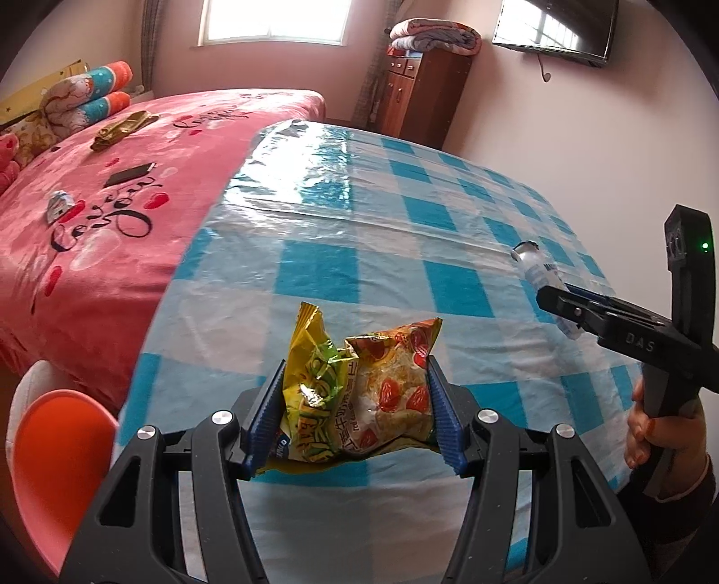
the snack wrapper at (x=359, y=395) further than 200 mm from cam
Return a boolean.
false
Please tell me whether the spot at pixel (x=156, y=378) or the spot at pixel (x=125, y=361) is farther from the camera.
the spot at pixel (x=125, y=361)
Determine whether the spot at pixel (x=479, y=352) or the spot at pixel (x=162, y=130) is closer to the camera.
the spot at pixel (x=479, y=352)
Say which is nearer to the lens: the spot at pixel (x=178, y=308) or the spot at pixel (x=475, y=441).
the spot at pixel (x=475, y=441)
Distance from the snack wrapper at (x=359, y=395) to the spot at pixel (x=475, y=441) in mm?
~44 mm
